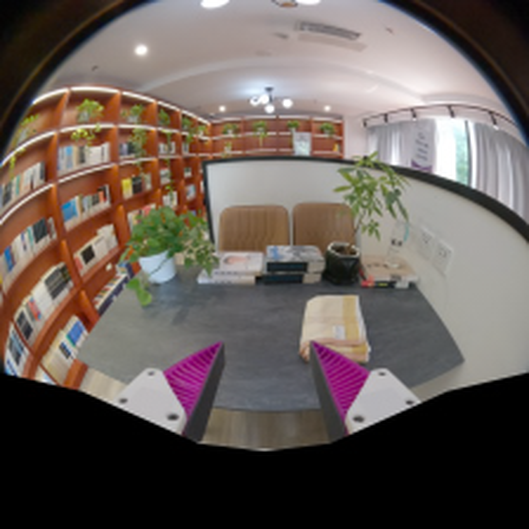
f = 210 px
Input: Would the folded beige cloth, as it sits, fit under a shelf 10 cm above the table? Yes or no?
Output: Yes
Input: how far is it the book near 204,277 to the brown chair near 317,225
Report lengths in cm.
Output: Roughly 79.4 cm
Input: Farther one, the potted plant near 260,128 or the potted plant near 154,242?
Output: The potted plant near 260,128
